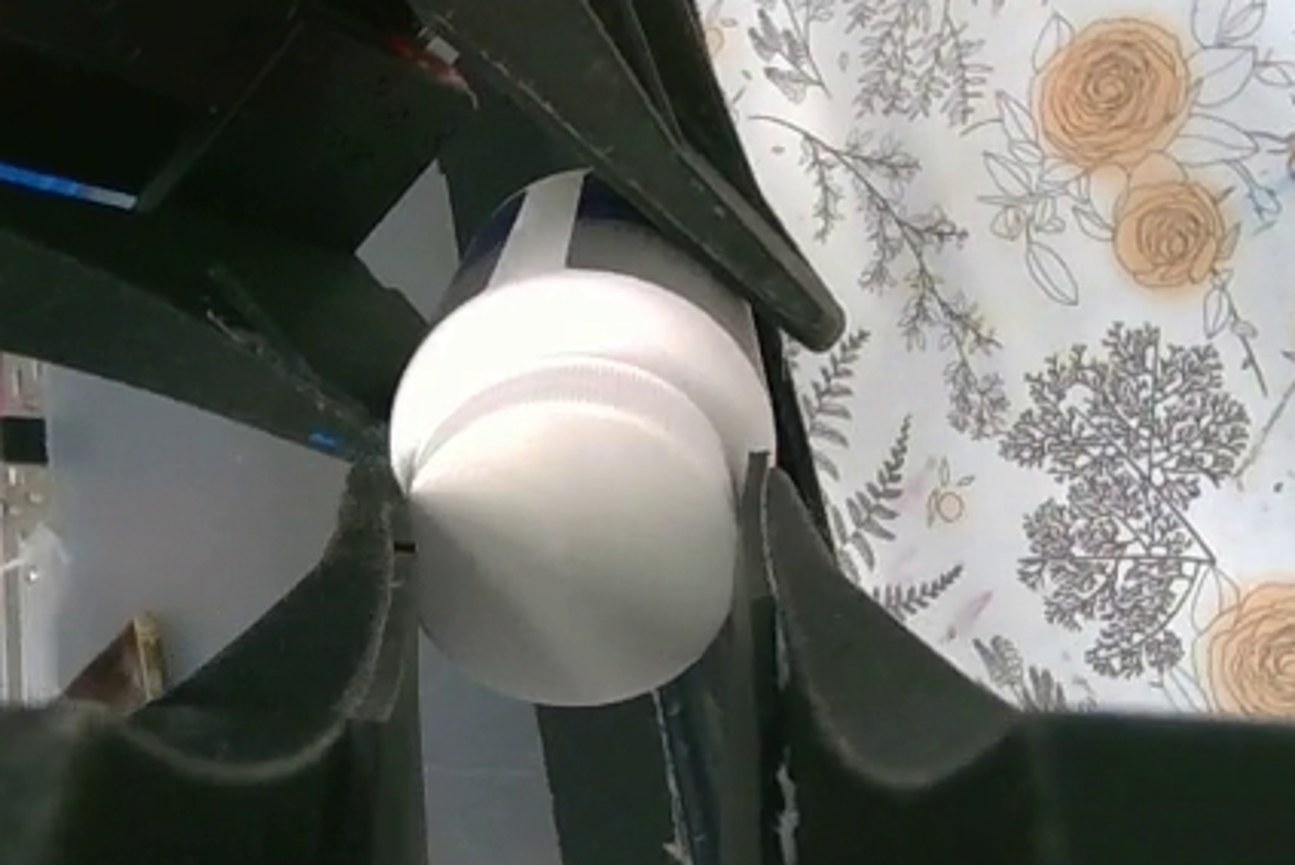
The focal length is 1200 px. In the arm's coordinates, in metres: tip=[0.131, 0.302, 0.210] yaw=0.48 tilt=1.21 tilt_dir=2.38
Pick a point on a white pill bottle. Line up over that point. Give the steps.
White pill bottle: at (584, 420)
Where the gripper would land: (1133, 544)
Gap right in the picture ≈ 0.013 m (measured parallel to the ground, though from here the point appears left of the landing spot)
Gap up in the picture ≈ 0.006 m
Picture right, in the arm's axes = (cos(yaw), sin(yaw)) = (cos(0.48), sin(0.48)) = (0.887, 0.462)
Picture up, in the arm's axes = (-sin(yaw), cos(yaw)) = (-0.462, 0.887)
Move = gap right × picture right + gap up × picture up = 0.013 × (0.887, 0.462) + 0.006 × (-0.462, 0.887) = (0.009, 0.011) m
Target = tip + move = (0.131, 0.302) + (0.009, 0.011) = (0.140, 0.313) m
Length of the move = √(0.009² + 0.011²) = 0.014 m
Lined up before moving (within 0.02 m)? 0.014 < 0.02, so yes
